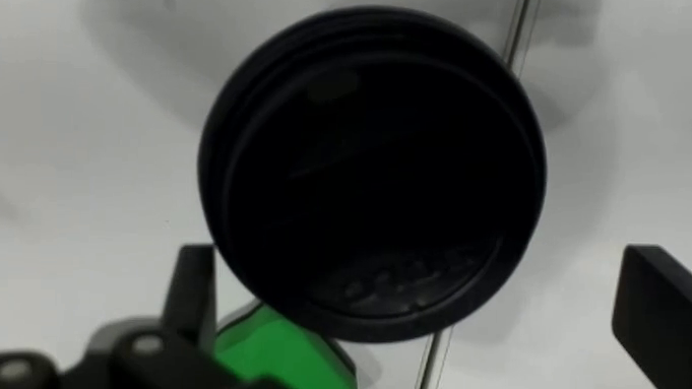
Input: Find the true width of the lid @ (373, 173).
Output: About 76mm.
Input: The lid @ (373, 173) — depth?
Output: About 160mm.
